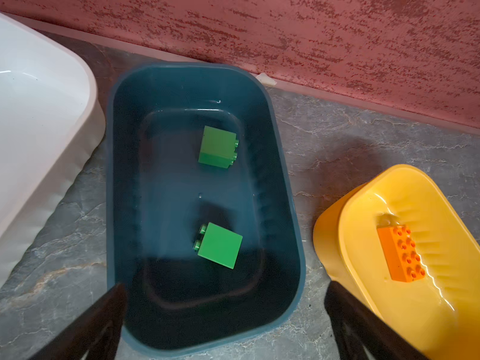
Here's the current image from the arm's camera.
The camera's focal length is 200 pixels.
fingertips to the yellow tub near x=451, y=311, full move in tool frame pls The gripper should go 30.5 centimetres right, 18.4 centimetres down and 10.3 centimetres forward.
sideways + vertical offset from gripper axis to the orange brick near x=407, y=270 Move 23.0 centimetres right and 12.3 centimetres down.
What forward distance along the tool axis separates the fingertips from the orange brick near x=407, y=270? Roughly 11.5 centimetres.
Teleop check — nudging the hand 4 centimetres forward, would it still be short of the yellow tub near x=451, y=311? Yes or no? Yes.
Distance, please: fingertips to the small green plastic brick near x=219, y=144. Something like 16.3 centimetres.
